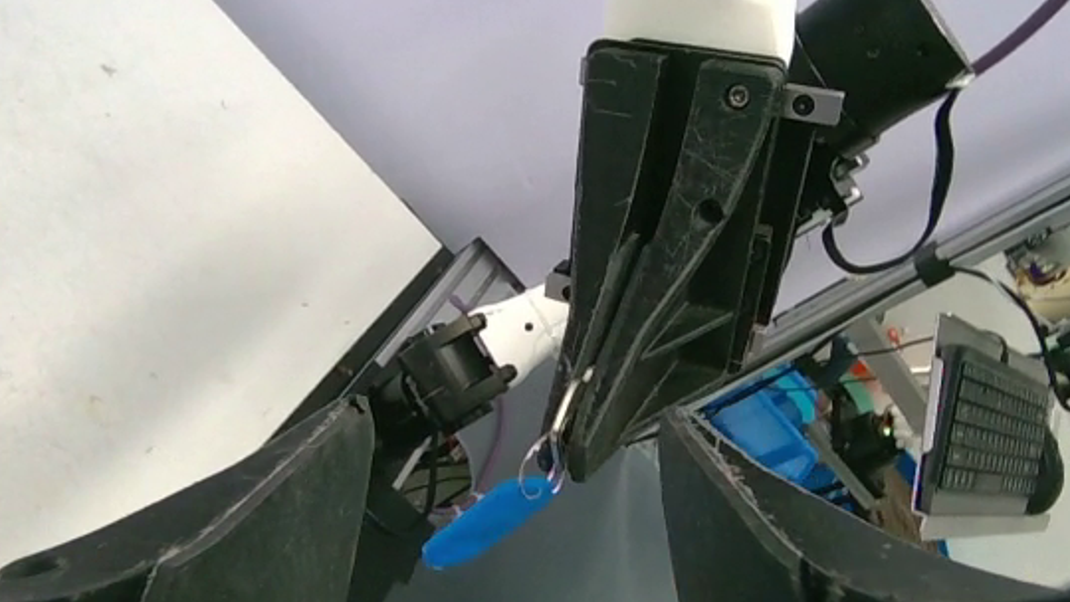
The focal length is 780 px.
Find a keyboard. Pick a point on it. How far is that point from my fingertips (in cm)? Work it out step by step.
Where the fingertips would meet: pixel (510, 419), depth ≈ 14.9 cm
Keyboard: pixel (991, 408), depth ≈ 71.3 cm
Ahead = object depth - fingertip depth = 71.3 - 14.9 = 56.4 cm
Right of the fingertips ≈ 42.5 cm
Down from the fingertips ≈ 5.6 cm
Straight-line distance = √(ahead² + right² + down²) = √(56.4² + 42.5² + 5.6²) = 70.8 cm
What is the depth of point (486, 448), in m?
0.779
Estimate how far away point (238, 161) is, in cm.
72.1
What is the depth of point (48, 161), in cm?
58.3
